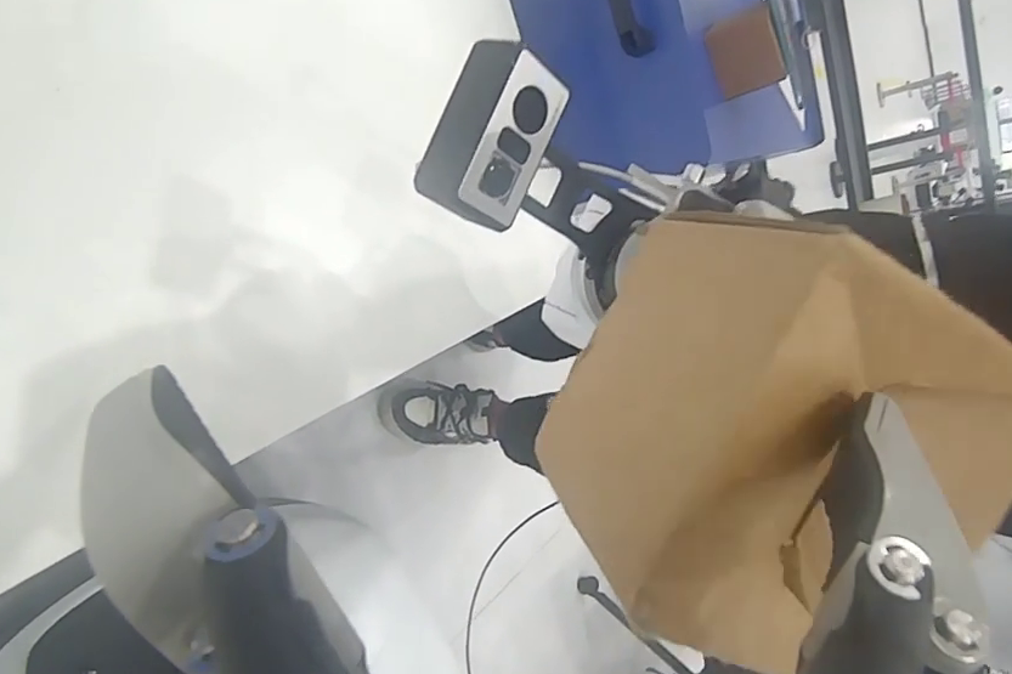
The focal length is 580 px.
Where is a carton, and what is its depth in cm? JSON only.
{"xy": [744, 414], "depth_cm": 10.4}
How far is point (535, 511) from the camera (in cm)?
158.3
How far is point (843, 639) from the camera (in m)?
0.075
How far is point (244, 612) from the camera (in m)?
0.065
